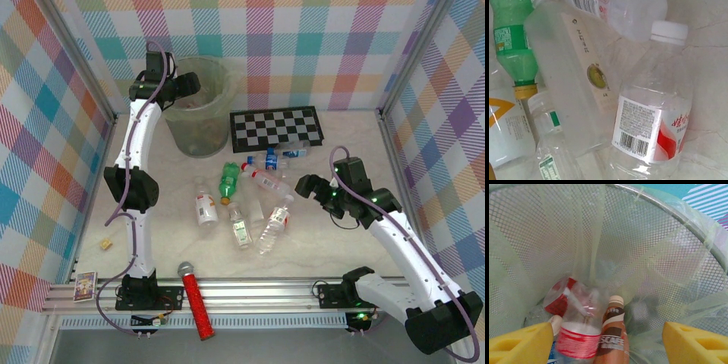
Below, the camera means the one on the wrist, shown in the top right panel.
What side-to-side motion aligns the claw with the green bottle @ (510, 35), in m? left: 0.146
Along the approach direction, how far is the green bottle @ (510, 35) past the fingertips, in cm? 25.6
